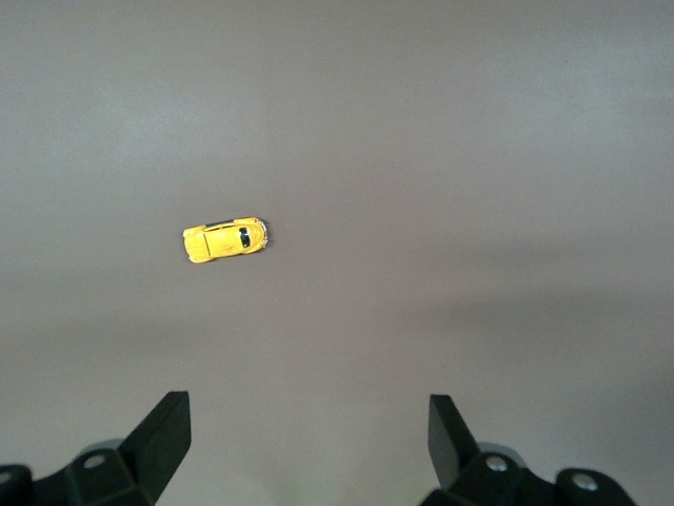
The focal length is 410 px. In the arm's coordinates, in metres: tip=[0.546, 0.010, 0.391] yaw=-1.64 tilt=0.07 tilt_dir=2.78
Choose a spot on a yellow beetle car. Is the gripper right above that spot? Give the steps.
Yellow beetle car: at (242, 236)
Spot straight below the gripper: (334, 246)
Gap right in the image ≈ -0.113 m
Gap up in the image ≈ 0.020 m
Image right, in the arm's axes = (cos(yaw), sin(yaw)) = (cos(-1.64), sin(-1.64)) = (-0.069, -0.998)
Image up, in the arm's axes = (-sin(yaw), cos(yaw)) = (0.998, -0.069)
Move = gap right * image right + gap up * image up = -0.113 * (-0.069, -0.998) + 0.020 * (0.998, -0.069) = (0.028, 0.111) m
New position = tip + move = (0.546, 0.010) + (0.028, 0.111) = (0.574, 0.121) m
Length of the move = sqrt(0.028^2 + 0.111^2) = 0.114 m
Lined up (within 0.02 m)? 0.114 >= 0.02, so no
